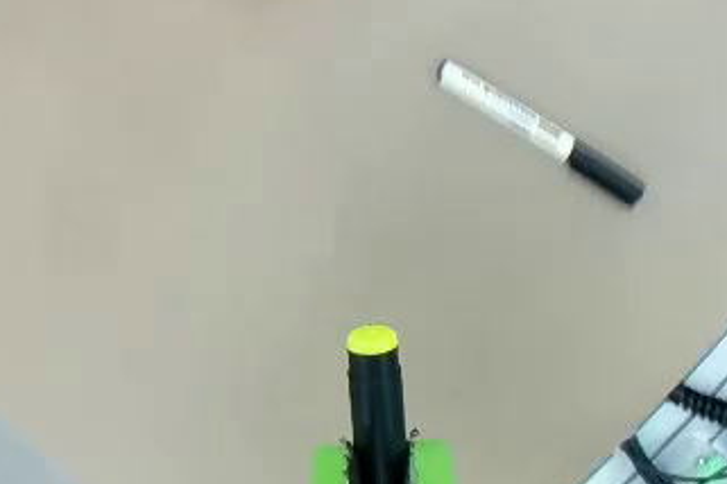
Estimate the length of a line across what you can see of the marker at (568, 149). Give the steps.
Actual span ≈ 14.1 cm
Edge pixels: (437, 67), (642, 196)
Span in the image = √((642 - 437)² + (196 - 67)²) = 242 px
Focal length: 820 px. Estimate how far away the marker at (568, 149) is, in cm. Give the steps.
Depth = focal length · actual span / span in the image = 820 · 14.1 / 242 = 47.8 cm
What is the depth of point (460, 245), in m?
0.481
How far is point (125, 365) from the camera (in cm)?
52.9
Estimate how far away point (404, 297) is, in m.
0.493
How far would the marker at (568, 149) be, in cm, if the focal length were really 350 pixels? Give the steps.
Depth = focal length · actual span / span in the image = 350 · 14.1 / 242 = 20.4 cm
